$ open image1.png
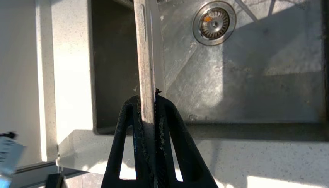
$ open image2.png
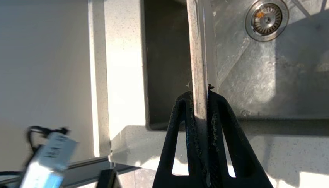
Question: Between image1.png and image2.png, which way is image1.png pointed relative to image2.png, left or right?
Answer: Right

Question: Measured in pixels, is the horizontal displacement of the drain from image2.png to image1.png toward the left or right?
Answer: Left

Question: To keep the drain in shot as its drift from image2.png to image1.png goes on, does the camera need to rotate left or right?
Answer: Left

